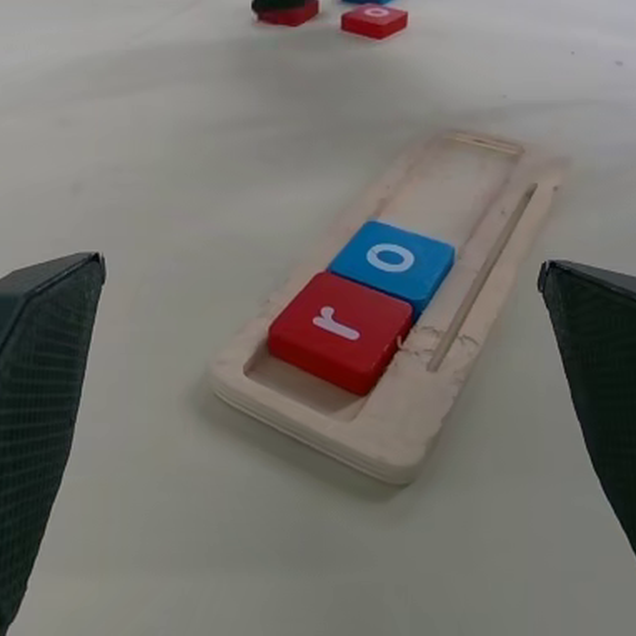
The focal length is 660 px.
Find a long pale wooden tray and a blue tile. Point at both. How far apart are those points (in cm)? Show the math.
Long pale wooden tray: pixel (468, 190), depth ≈ 25.6 cm
Blue tile: pixel (390, 260), depth ≈ 20.6 cm
Difference across the image ≈ 4.7 cm
Depth difference = 25.6 − 20.6 = 5.0 cm
Distance = √(difference across the image² + depth difference²) = √(4.7² + 5.0²) = 6.9 cm
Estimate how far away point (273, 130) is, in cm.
30.5
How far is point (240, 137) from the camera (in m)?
0.300
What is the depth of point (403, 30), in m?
0.416
